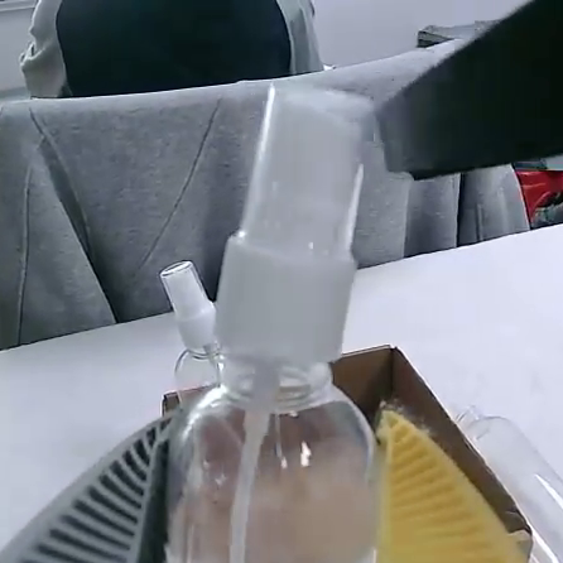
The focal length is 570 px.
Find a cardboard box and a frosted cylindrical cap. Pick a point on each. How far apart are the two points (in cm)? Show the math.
Cardboard box: pixel (380, 379), depth ≈ 40.3 cm
Frosted cylindrical cap: pixel (195, 312), depth ≈ 31.8 cm
Gap in the image plane ≈ 13.2 cm
Depth gap = 40.3 - 31.8 = 8.5 cm
Straight-line distance = sqrt(gap in the image plane^2 + depth gap^2) = sqrt(13.2^2 + 8.5^2) = 15.7 cm
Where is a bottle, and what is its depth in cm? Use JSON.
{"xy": [273, 497], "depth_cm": 12.4}
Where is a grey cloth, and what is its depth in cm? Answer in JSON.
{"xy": [114, 188], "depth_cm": 55.4}
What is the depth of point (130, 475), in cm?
12.3
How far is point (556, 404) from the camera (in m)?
0.372
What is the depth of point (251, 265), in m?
0.122
